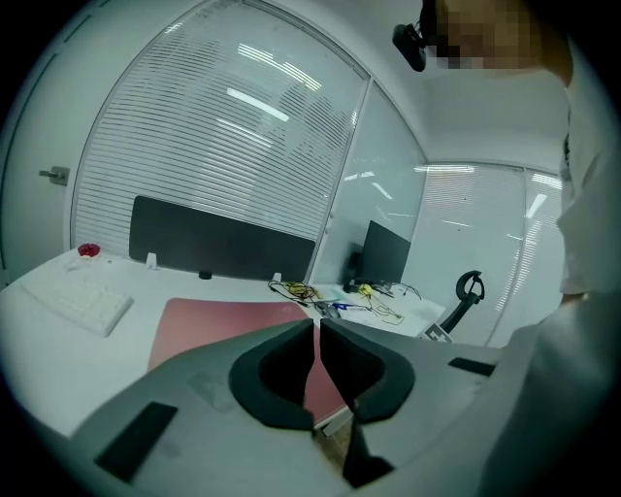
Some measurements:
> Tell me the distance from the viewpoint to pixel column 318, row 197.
74 cm
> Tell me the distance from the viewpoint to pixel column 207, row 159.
43 cm
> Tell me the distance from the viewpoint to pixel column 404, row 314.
73 cm
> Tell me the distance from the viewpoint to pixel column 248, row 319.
38 cm
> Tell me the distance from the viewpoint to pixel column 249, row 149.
51 cm
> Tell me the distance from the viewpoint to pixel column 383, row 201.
105 cm
